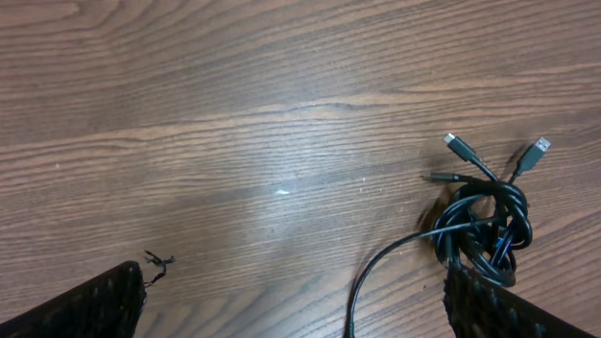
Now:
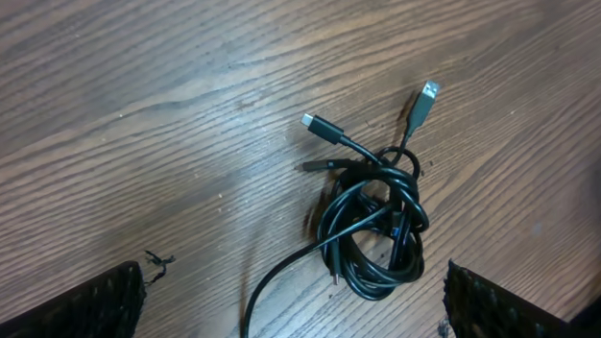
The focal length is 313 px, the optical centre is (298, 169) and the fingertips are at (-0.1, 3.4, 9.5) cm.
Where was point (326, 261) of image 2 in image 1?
[437, 249]
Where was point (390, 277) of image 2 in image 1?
[495, 270]
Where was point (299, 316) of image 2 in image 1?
[396, 294]
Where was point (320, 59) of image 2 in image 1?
[456, 101]
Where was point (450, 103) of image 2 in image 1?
[554, 162]
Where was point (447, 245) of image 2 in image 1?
[531, 280]
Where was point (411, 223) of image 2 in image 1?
[513, 238]
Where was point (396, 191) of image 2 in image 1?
[510, 206]
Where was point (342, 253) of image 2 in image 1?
[453, 245]
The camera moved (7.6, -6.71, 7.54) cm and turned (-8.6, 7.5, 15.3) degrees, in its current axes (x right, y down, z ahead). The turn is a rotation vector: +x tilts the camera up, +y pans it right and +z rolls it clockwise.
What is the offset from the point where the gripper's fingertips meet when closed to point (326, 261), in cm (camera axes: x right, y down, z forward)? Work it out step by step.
Match in image 1: (437, 249)
Lens distortion: small
Corrected for the turn = (437, 249) rotated by (8.6, -7.5, -15.3) degrees = (398, 167)
Shift in y = 167 − 261 = -94 px
Pixels from centre = 167 − 169 = -2 px
Depth = (focal length × move down − pixels from centre × move ahead) / shift = (313 × (-6.71) − (-2) × 7.54) / (-94) = (-2100.23 − (-15.08)) / (-94) = -2085.15 / (-94) = 22.2 cm
Right of the camera = (x − centre x) × depth / focal length = (326 − 298) × 22.2 / 313 = 2.0 cm
Down from the camera = (y − centre y) × depth / focal length = (261 − 169) × 22.2 / 313 = 6.5 cm
From the fingertips = (right, down, depth) − fingertips = (2.0, 6.5, 22.2) − (-0.1, 3.4, 9.5) = (2.1, 3.1, 12.7) cm
Would closing now pinch that exact spot? no
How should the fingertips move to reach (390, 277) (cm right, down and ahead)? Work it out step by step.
Match in image 1: (495, 270)
Lens distortion: small
Corrected for the turn = (495, 270) rotated by (8.6, -7.5, -15.3) degrees = (450, 171)
Shift in y = 171 − 277 = -106 px
Pixels from centre = 171 − 169 = 2 px
Depth = (focal length × move down − pixels from centre × move ahead) / shift = (313 × (-6.71) − 2 × 7.54) / (-106) = (-2100.23 − 15.08) / (-106) = -2115.31 / (-106) = 20.0 cm
Right of the camera = (x − centre x) × depth / focal length = (390 − 298) × 20.0 / 313 = 5.9 cm
Down from the camera = (y − centre y) × depth / focal length = (277 − 169) × 20.0 / 313 = 6.9 cm
From the fingertips = (right, down, depth) − fingertips = (5.9, 6.9, 20.0) − (-0.1, 3.4, 9.5) = (6.0, 3.5, 10.5) cm
Would closing now pinch that exact spot? no
